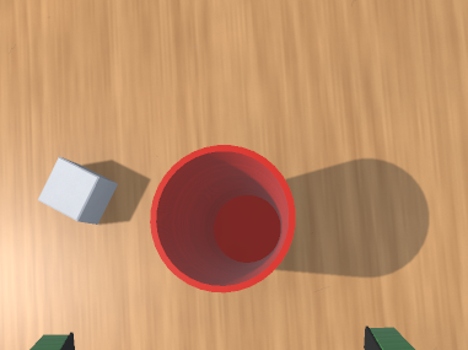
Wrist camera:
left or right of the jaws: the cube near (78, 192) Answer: left
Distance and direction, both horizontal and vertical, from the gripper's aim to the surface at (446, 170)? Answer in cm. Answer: right: 13.4 cm, then up: 1.2 cm
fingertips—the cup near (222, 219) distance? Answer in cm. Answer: 18.7 cm
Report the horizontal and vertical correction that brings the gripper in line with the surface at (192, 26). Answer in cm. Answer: left: 1.6 cm, then up: 9.6 cm
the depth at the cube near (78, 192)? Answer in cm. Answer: 30.7 cm
